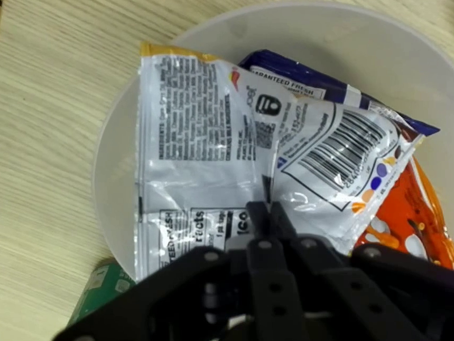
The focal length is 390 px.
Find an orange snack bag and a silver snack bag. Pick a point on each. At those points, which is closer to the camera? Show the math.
Orange snack bag: pixel (414, 217), depth ≈ 19.8 cm
Silver snack bag: pixel (196, 183), depth ≈ 16.1 cm
Comparison: 16.1 < 19.8
Closer: silver snack bag
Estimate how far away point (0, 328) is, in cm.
40.5
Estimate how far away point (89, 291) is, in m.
0.31
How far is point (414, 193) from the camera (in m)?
0.20
